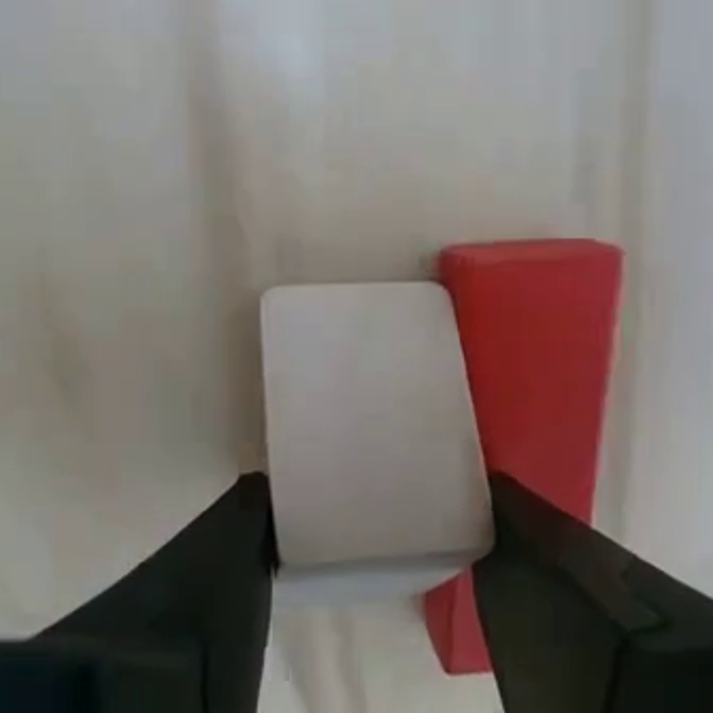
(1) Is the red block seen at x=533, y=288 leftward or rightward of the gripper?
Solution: Right
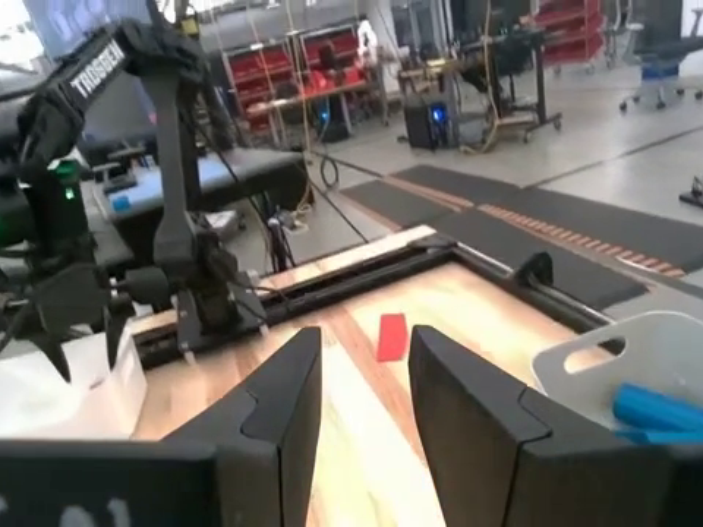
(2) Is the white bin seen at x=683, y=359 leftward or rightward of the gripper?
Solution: Right
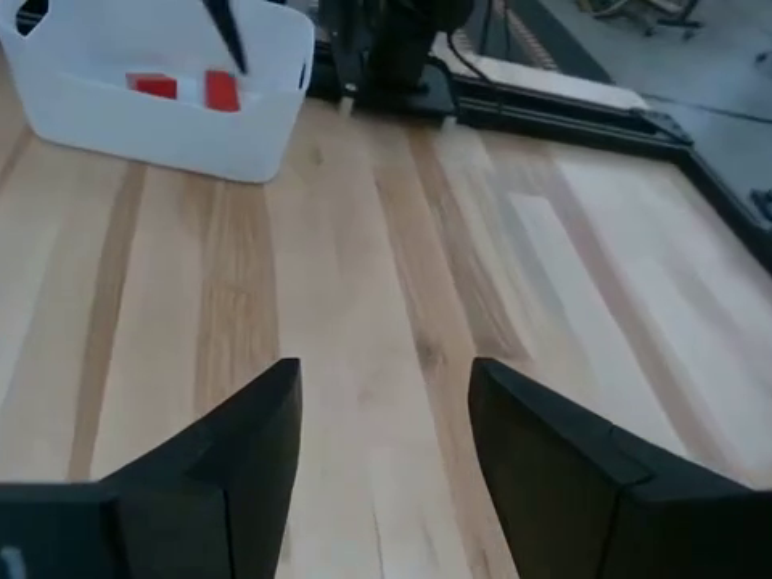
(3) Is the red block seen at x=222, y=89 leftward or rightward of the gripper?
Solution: Left
